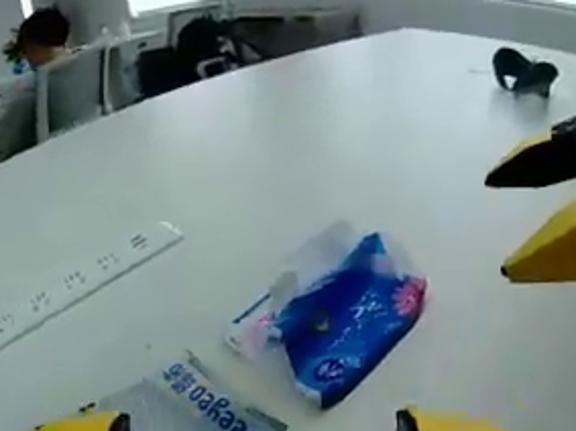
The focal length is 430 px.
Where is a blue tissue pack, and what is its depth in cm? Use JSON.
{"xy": [340, 324], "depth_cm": 30.0}
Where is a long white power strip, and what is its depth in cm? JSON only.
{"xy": [60, 291], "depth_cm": 39.8}
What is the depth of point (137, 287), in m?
0.39
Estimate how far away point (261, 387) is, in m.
0.28
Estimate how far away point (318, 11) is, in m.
2.20
